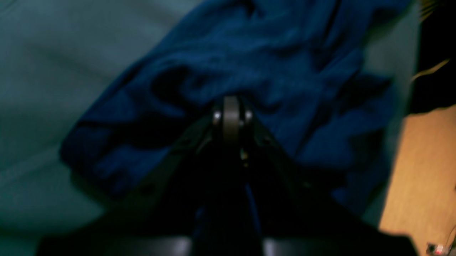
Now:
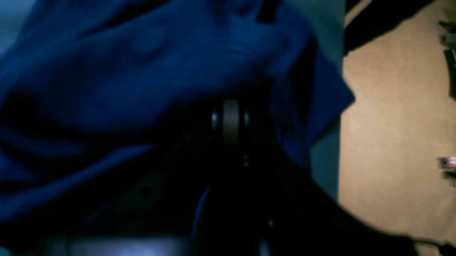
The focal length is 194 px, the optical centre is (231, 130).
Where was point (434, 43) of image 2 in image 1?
[454, 135]
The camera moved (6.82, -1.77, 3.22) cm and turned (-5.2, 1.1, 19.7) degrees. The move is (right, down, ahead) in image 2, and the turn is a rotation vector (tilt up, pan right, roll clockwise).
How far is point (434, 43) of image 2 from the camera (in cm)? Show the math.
Match in image 1: (454, 135)
Lens distortion: too large to triangulate
Depth by eye ~ 125.9 cm
